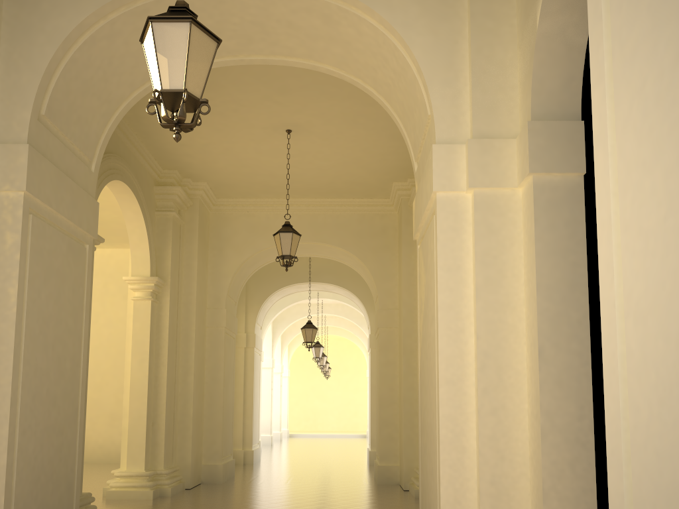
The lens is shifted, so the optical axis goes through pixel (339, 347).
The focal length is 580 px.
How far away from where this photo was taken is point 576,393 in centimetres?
445

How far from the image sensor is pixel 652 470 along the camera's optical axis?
4.88 ft

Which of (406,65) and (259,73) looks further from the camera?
(259,73)

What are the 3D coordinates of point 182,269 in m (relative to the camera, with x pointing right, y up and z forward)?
(-3.41, 1.69, 12.62)

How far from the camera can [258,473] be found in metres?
15.2

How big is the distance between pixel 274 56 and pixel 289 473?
10.9 meters

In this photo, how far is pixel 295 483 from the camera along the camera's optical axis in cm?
1321

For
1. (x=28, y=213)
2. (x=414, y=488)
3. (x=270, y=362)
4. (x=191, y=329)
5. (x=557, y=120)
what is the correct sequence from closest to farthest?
(x=557, y=120)
(x=28, y=213)
(x=414, y=488)
(x=191, y=329)
(x=270, y=362)

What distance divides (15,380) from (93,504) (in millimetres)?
6078

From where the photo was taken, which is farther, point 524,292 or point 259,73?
point 259,73

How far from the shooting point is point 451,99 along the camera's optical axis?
5129mm

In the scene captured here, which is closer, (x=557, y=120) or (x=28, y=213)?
(x=557, y=120)

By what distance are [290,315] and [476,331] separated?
22.8 m

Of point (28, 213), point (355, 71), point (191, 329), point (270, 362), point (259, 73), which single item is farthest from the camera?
point (270, 362)

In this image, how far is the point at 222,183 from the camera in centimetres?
1271

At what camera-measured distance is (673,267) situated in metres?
1.39

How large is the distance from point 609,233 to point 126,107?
6.25 meters

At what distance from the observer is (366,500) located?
35.4ft

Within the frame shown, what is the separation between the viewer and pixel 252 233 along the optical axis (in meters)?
13.8

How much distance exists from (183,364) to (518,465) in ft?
30.0

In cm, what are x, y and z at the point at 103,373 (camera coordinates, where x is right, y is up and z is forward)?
(-731, -82, 1796)

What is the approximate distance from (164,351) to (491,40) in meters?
8.66

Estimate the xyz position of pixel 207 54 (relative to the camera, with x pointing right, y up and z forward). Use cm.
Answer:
(-80, 176, 350)
